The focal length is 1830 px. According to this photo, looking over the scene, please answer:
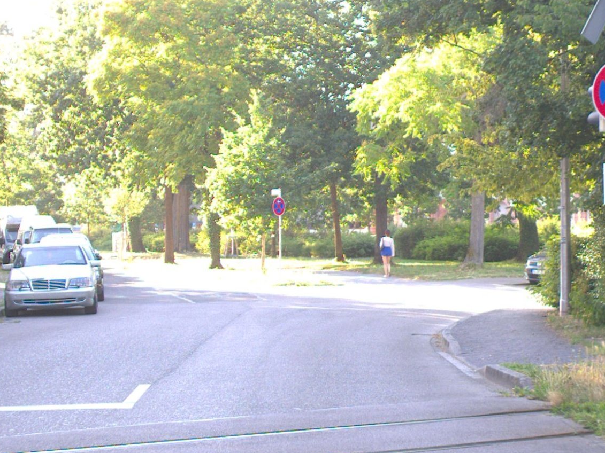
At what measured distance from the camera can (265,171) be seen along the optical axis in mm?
64862

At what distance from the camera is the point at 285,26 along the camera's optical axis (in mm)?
75739

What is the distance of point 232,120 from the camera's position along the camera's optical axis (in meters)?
76.6

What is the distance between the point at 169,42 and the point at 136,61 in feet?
12.3

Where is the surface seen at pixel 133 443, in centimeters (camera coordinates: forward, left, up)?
(1280, 118, -151)

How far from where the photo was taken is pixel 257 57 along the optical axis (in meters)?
77.3

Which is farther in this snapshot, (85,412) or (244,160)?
(244,160)

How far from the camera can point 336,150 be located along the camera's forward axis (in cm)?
7463

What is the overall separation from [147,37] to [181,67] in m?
3.73

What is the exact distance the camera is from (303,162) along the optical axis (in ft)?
249

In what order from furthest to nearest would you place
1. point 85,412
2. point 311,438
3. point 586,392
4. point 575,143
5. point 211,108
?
1. point 211,108
2. point 575,143
3. point 586,392
4. point 85,412
5. point 311,438

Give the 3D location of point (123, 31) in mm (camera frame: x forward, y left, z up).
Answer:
(77165, 7503, 8135)

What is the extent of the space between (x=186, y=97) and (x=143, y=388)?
58414 mm

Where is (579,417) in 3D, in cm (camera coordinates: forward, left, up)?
(1446, -219, -150)

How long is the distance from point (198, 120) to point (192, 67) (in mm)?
3272

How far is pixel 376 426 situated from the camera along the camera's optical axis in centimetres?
1409

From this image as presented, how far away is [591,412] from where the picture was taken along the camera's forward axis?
47.7 feet

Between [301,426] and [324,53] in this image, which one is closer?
[301,426]

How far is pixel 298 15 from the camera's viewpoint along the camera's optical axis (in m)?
75.2

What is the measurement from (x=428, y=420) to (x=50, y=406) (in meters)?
3.33

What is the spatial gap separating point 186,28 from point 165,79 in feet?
11.8

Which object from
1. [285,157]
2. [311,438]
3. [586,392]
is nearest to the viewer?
[311,438]

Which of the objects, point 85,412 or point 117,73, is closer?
point 85,412
